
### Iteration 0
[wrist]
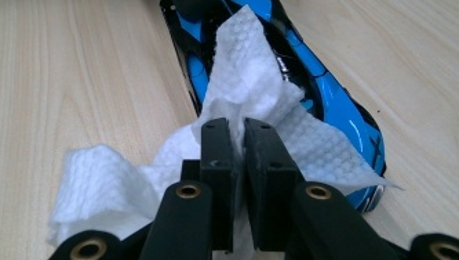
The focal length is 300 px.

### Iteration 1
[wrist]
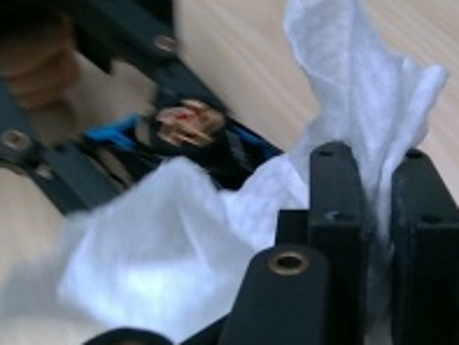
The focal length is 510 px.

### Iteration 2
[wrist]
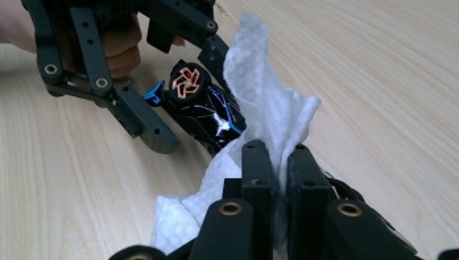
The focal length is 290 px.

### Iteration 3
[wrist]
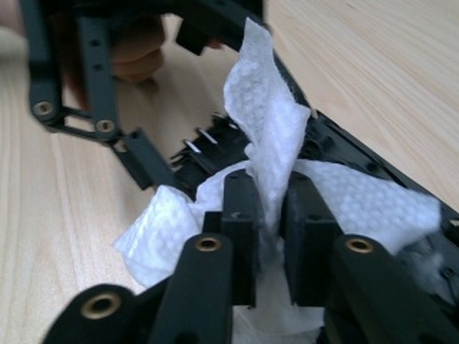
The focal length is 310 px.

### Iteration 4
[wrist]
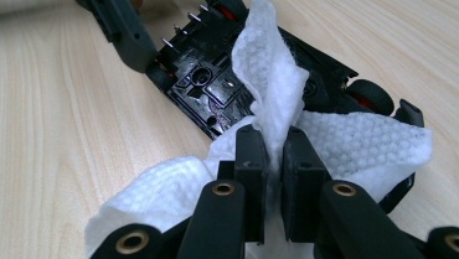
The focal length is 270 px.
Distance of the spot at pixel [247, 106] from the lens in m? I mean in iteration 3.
0.110 metres
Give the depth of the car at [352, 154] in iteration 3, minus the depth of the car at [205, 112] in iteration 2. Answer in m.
-0.050 metres
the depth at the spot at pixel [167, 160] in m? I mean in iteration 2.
0.201 metres
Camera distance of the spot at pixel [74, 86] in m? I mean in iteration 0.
0.178 metres
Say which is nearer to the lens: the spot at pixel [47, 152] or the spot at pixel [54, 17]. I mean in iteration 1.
the spot at pixel [47, 152]
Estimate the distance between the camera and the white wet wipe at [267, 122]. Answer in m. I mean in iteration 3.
0.102 metres
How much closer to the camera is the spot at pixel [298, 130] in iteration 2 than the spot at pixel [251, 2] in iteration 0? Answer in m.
0.072 metres
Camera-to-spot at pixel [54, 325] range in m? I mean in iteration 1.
0.187 metres
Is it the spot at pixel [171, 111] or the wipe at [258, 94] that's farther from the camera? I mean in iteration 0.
the spot at pixel [171, 111]
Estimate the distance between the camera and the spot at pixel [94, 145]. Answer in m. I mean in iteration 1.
0.169 metres
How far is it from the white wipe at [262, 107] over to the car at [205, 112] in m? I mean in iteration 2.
0.062 metres
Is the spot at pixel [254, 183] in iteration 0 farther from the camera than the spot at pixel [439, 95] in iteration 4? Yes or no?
no
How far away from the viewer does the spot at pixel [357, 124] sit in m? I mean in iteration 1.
0.094 metres
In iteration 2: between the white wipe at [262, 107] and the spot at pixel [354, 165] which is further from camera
the spot at pixel [354, 165]
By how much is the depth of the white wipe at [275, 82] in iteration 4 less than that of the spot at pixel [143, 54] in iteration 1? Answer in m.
0.075 metres
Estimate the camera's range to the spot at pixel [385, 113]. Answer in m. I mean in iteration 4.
0.094 metres
